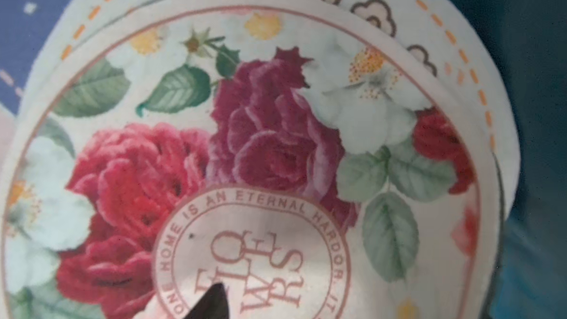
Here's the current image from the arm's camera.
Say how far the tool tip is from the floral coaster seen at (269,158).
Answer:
4.6 centimeters
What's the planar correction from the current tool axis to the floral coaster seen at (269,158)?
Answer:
left 2.3 centimeters; up 2.3 centimeters
